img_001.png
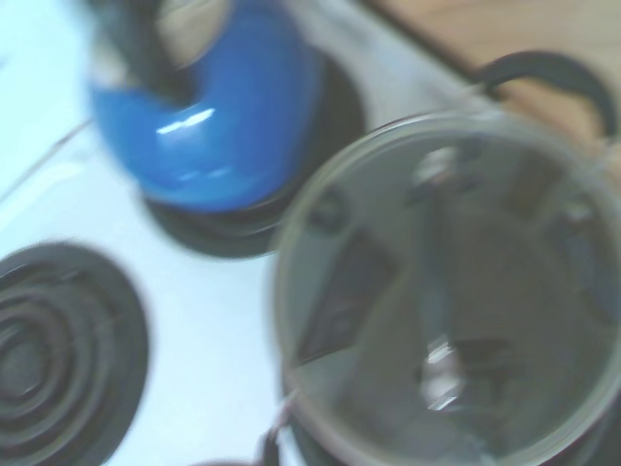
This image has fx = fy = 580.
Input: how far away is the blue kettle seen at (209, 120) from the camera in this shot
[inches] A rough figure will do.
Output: 13 in
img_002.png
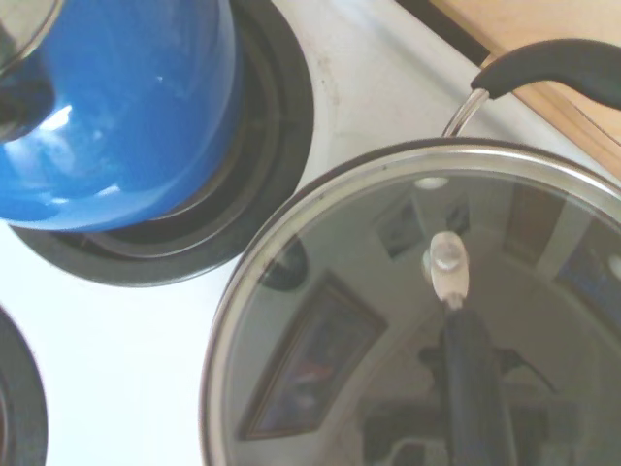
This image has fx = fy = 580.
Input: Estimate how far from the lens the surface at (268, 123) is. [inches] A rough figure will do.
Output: 13 in
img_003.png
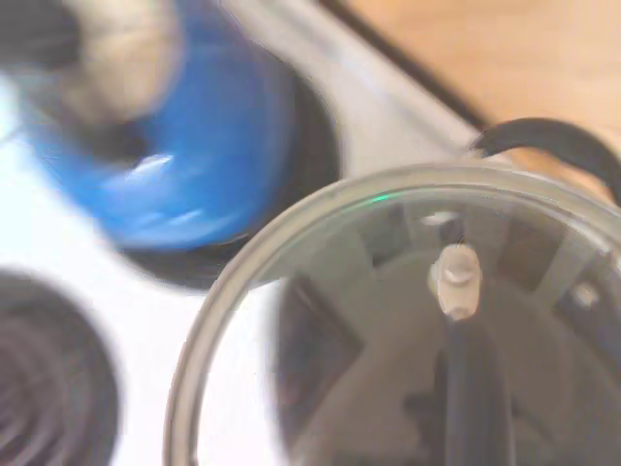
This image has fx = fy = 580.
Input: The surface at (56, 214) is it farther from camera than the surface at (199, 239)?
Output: yes
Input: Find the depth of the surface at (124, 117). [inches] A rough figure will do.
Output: 10 in
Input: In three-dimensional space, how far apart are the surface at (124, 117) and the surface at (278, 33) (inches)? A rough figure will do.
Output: 7 in
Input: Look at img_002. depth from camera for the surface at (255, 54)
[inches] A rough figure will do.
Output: 13 in
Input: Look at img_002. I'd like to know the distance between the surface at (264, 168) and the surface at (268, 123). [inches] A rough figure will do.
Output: 1 in
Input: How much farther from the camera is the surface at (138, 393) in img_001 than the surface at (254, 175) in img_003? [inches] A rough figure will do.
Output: 4 in
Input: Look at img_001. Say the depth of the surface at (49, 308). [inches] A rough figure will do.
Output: 17 in
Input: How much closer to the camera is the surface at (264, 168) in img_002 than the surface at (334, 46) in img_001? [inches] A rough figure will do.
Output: 6 in
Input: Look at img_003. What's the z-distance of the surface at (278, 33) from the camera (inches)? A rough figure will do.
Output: 16 in
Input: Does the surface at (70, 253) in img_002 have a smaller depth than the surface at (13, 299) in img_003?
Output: yes
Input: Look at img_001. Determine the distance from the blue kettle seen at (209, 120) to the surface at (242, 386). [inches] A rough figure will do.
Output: 7 in
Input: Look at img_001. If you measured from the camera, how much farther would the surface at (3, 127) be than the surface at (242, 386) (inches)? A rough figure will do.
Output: 4 in
